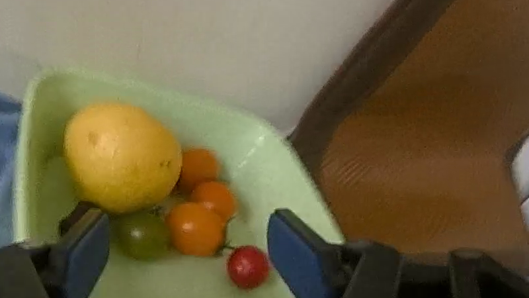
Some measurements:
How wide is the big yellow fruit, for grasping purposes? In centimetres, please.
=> Approximately 6.0 cm.
